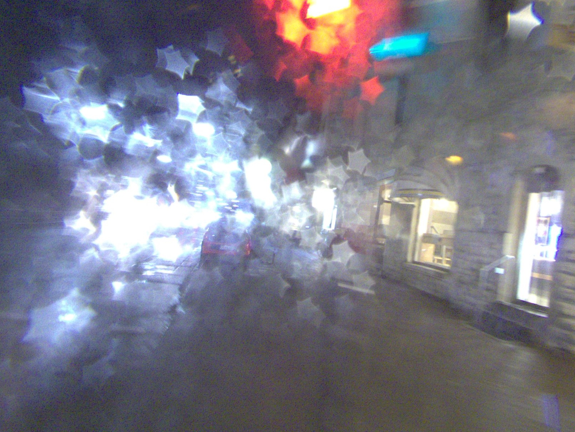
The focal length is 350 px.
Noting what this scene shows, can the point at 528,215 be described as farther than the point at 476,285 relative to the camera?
No

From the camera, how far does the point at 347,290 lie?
8134 mm

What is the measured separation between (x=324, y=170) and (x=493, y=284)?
13.4 metres

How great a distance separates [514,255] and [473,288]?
1.15 m

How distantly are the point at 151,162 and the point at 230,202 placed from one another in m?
31.1

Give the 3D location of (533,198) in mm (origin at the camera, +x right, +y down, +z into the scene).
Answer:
(4595, -306, 6430)

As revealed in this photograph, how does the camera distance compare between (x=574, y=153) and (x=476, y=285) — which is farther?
(x=476, y=285)

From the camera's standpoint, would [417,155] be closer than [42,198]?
Yes

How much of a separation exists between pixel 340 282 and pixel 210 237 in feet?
15.5

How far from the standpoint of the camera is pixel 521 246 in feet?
21.0

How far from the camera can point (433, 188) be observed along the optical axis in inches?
326

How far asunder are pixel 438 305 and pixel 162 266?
7.12 m

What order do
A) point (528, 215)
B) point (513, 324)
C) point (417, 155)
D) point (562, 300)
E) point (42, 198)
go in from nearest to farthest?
point (562, 300) < point (513, 324) < point (528, 215) < point (417, 155) < point (42, 198)

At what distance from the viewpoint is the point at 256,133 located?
696 centimetres

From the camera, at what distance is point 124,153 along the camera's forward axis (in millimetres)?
47470

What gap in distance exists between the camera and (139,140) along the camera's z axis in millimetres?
43939

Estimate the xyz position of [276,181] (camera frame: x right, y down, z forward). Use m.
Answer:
(-0.36, -1.13, 12.37)

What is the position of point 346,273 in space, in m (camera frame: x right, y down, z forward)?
(1.89, 1.76, 11.10)

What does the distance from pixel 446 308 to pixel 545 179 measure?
3.02m

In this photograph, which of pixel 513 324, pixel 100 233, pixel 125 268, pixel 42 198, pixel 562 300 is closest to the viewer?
pixel 562 300

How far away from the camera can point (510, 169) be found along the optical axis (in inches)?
262

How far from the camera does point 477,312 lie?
6492 millimetres

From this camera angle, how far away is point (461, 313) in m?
6.98
